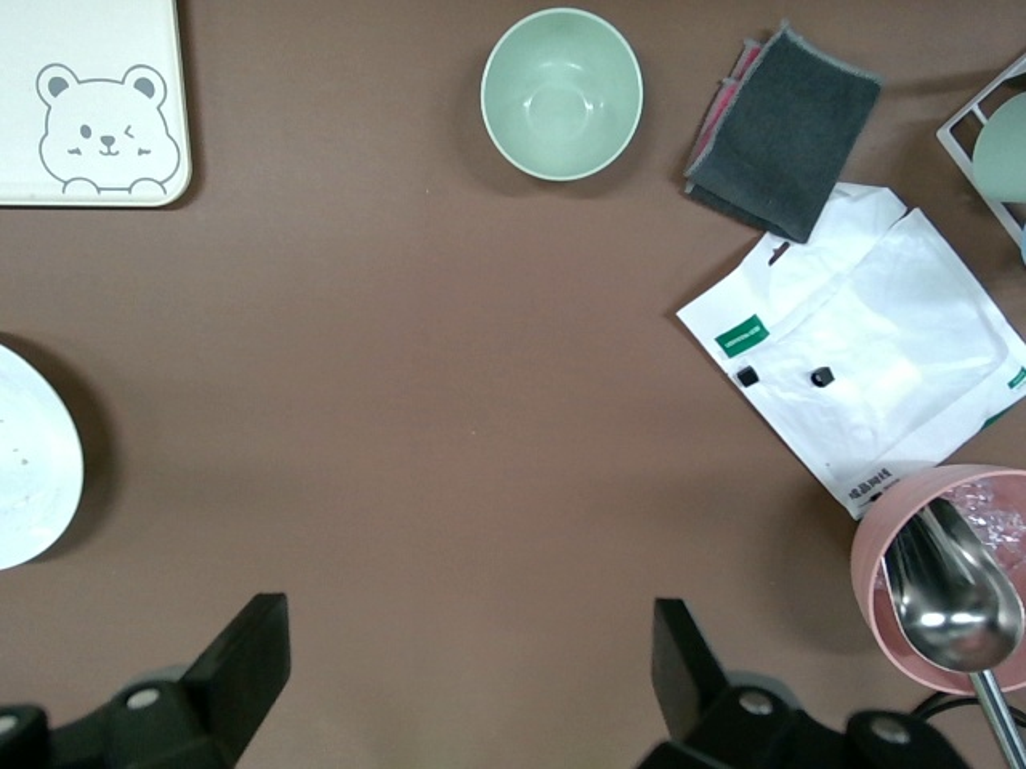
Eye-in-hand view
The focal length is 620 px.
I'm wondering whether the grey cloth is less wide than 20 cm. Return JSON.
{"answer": true}

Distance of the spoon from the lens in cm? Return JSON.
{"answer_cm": 51.4}

